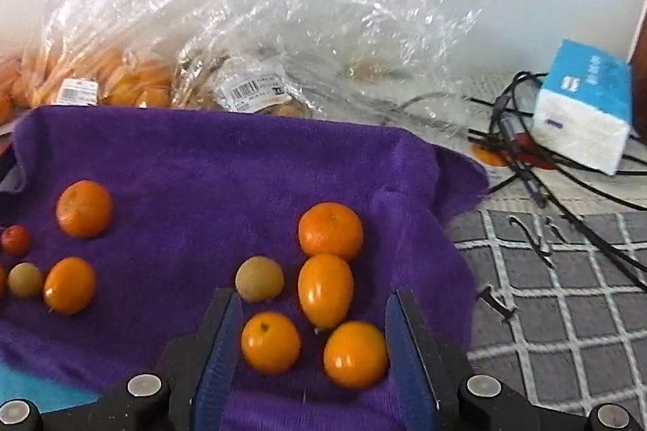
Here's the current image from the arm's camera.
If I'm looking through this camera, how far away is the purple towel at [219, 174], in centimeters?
33.1
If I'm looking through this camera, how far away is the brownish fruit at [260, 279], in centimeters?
24.4
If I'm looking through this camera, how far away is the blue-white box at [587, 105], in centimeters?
31.5
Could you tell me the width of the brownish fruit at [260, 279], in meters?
0.028
